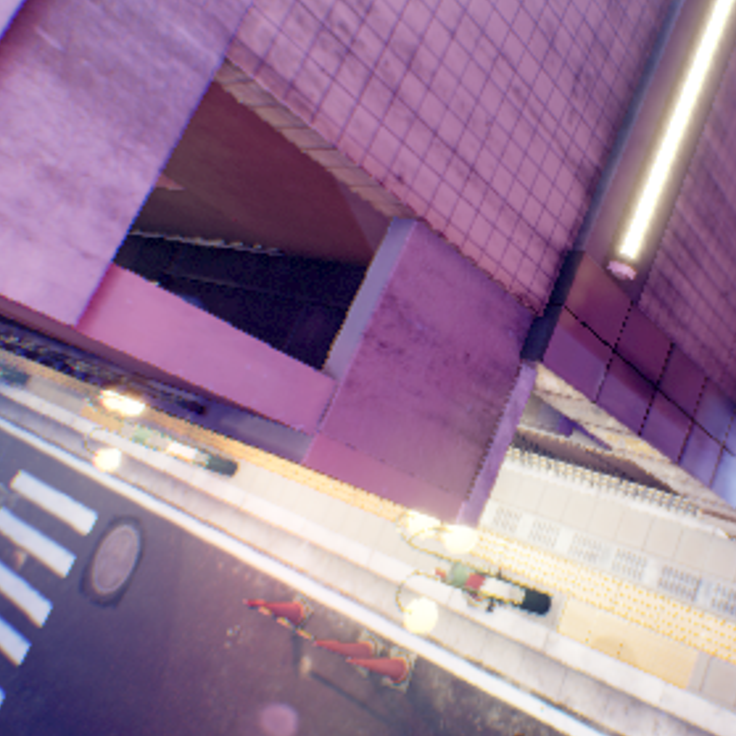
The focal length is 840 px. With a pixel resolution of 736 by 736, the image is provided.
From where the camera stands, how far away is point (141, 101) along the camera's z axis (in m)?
2.91

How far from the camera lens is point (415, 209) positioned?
3.73m

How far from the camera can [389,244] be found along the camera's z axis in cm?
386

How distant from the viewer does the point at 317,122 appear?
11.0 feet

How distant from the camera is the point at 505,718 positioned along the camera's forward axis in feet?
28.6

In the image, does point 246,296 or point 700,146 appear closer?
point 700,146

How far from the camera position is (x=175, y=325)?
10.5ft

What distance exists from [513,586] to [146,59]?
734cm

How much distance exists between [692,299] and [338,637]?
6.95 m

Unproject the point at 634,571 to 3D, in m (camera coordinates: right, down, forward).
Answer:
(2.69, 2.02, 8.10)

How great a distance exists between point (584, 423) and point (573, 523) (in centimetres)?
371

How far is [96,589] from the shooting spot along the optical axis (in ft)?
47.9

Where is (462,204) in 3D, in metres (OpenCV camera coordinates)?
(0.47, -0.77, 3.90)

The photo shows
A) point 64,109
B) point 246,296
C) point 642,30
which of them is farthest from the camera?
point 246,296

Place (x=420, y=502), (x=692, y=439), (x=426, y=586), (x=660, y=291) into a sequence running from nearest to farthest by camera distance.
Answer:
(x=420, y=502) → (x=660, y=291) → (x=692, y=439) → (x=426, y=586)

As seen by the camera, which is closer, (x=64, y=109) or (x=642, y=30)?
(x=64, y=109)

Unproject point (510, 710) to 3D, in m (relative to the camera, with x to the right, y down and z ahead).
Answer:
(1.55, 3.53, 8.72)

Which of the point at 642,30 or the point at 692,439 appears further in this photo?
the point at 692,439

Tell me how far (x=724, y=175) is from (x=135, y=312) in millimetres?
4125

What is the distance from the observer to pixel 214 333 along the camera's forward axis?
331cm

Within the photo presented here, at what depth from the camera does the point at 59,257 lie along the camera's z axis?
285 centimetres

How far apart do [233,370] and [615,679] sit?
238 inches

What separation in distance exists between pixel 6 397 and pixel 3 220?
17955 mm
